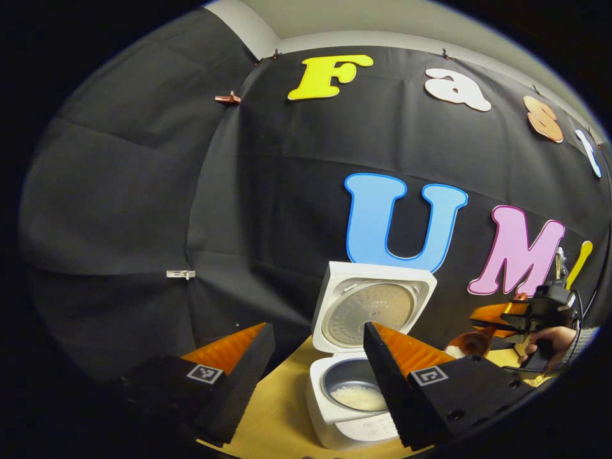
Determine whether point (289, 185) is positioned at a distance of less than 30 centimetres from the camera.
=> no
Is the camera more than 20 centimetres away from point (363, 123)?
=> yes
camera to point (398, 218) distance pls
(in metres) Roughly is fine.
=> approx. 0.50 metres
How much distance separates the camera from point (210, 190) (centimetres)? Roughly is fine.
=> approx. 62 centimetres
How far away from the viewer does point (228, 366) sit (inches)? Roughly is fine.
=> approx. 3 inches
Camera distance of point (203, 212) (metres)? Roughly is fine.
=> approx. 0.60 metres
